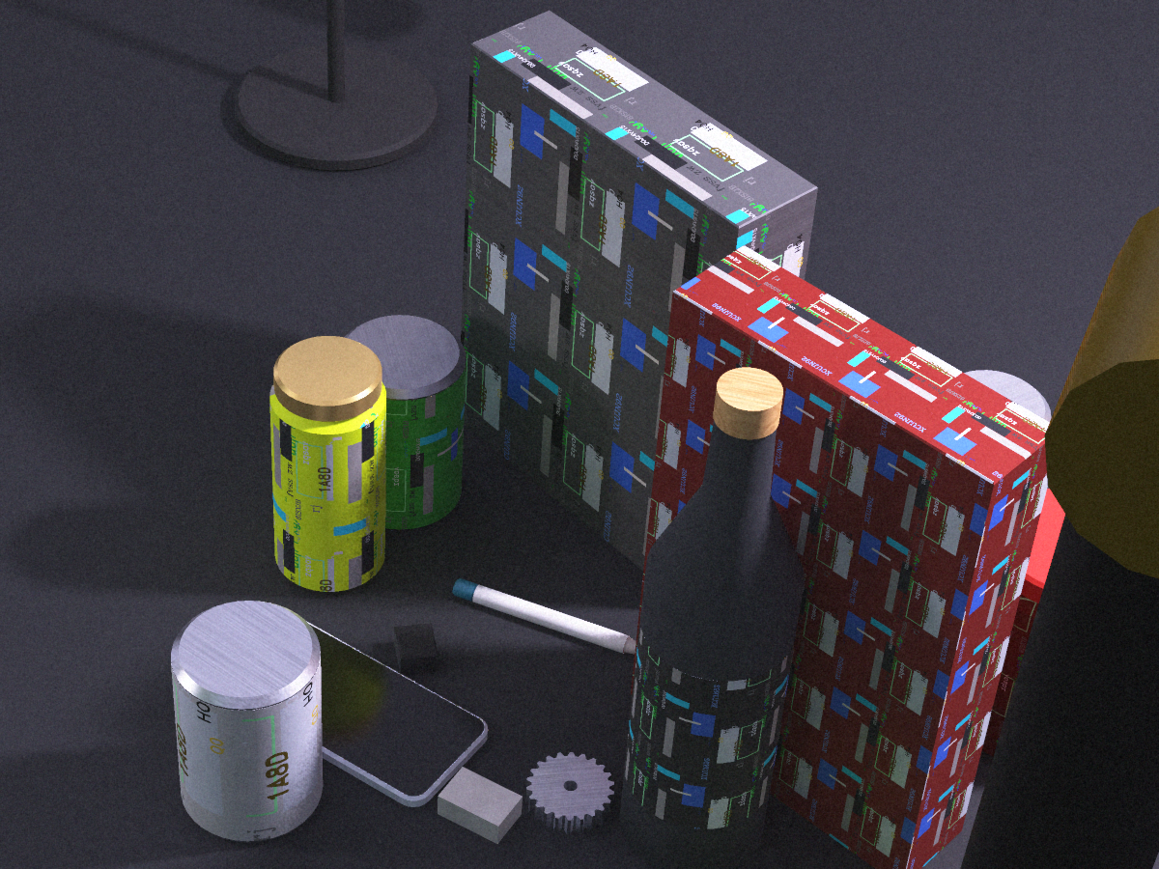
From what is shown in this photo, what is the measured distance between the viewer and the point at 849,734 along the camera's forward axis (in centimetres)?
125.6

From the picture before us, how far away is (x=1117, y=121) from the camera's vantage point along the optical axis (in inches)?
72.06

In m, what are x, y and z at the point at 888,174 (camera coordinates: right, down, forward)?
(0.219, -0.185, 1.763)

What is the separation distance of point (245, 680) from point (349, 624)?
0.615 feet

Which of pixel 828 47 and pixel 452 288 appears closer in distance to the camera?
pixel 452 288

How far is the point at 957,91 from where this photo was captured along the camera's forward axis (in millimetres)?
1848

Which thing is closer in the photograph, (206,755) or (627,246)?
(206,755)

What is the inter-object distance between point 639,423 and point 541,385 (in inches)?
3.40

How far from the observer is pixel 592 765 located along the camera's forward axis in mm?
1322

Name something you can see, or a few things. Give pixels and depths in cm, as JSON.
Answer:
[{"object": "block", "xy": [479, 804], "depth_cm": 129.4}, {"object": "can", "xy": [419, 416], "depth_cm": 140.2}]

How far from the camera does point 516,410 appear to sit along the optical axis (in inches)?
58.36

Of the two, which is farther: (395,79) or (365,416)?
(395,79)

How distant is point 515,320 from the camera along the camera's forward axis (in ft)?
4.727

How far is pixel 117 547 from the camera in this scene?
144.0 centimetres

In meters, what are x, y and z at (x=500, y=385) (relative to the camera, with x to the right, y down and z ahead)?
(-0.047, -0.029, 1.484)

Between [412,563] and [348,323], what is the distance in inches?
8.77

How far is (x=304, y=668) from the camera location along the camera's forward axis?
122.9cm

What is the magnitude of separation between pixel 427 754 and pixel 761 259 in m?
0.328
